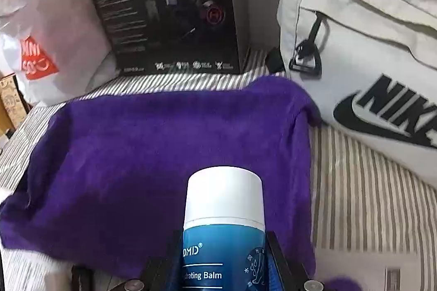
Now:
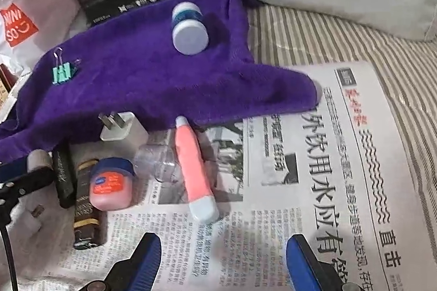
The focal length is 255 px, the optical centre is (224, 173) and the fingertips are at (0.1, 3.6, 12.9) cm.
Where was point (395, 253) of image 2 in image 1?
out of view
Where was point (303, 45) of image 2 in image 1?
[362, 209]
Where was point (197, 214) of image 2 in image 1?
out of view
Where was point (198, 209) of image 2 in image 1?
out of view
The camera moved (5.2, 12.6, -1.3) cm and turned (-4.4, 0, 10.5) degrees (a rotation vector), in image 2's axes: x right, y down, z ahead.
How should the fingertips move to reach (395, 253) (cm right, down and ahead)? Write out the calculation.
Match in image 1: out of view, so can't triangulate
Depth: about 11.7 cm
Right of the camera: about 9.9 cm
Down from the camera: about 4.6 cm
Offset = (right, down, depth) - fingertips = (9.9, 4.6, 11.7) - (0.1, 3.6, 12.9) = (9.8, 1.0, -1.2) cm
Between the fingers? no
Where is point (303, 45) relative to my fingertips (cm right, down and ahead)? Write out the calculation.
Match in image 1: (362, 209)
Lens distortion: too large to triangulate
Depth: about 22.7 cm
Right of the camera: about 8.1 cm
Down from the camera: about -13.1 cm
Offset = (right, down, depth) - fingertips = (8.1, -13.1, 22.7) - (0.1, 3.6, 12.9) = (8.0, -16.7, 9.8) cm
Between the fingers? no
